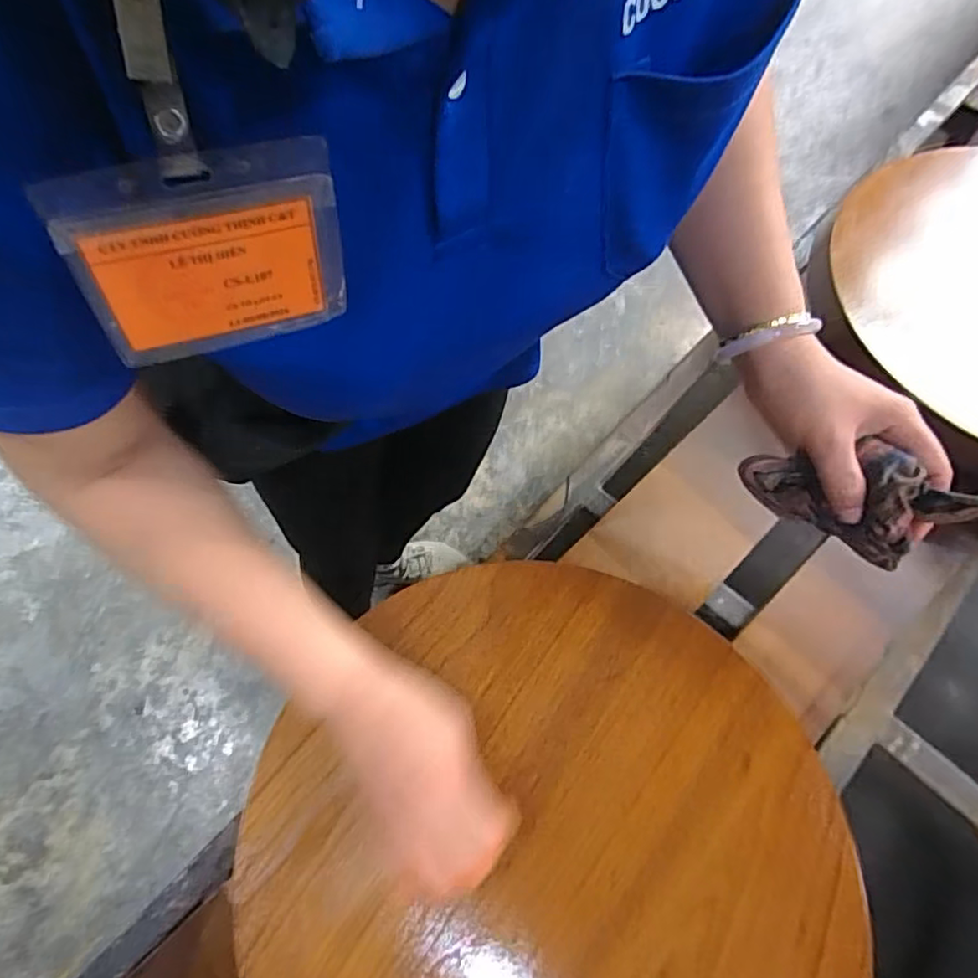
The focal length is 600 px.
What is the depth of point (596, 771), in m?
0.388
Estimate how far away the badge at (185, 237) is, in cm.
24.0
